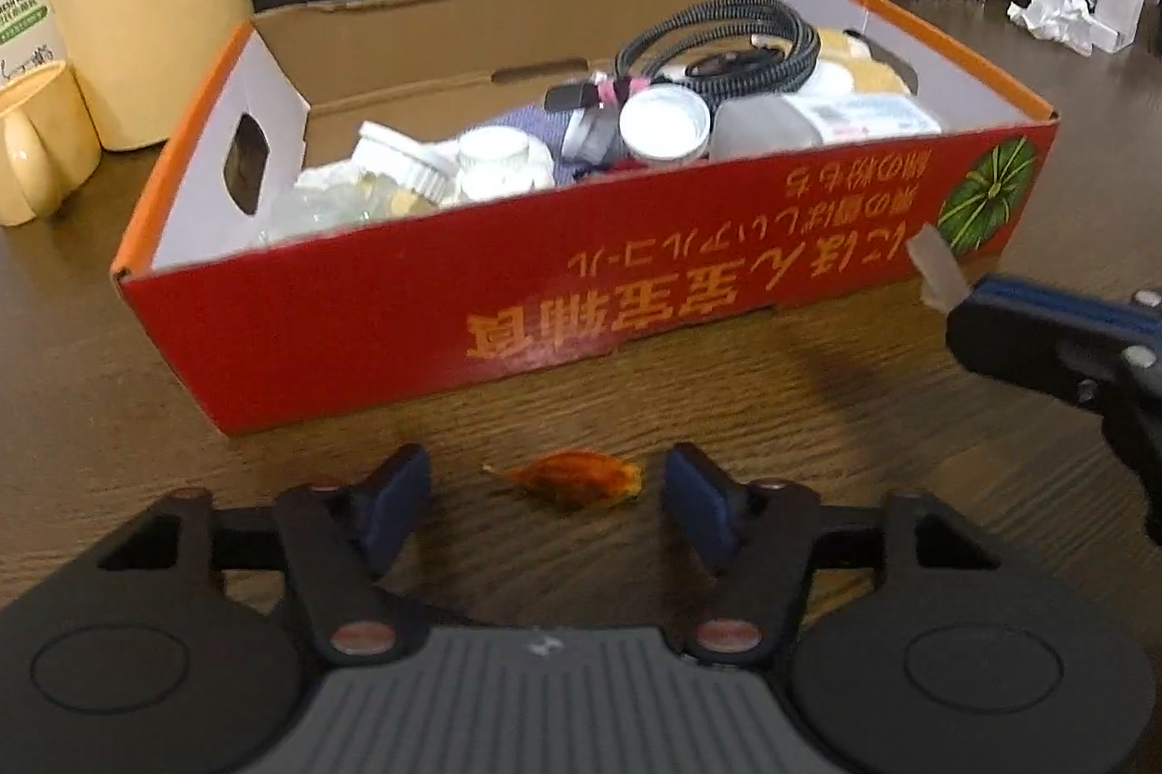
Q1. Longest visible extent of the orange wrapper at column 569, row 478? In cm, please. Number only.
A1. 3.6

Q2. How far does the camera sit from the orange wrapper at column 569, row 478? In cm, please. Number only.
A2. 15.9

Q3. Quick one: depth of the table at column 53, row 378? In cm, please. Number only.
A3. 20.5

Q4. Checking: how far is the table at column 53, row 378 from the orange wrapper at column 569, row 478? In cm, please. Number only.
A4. 22.4

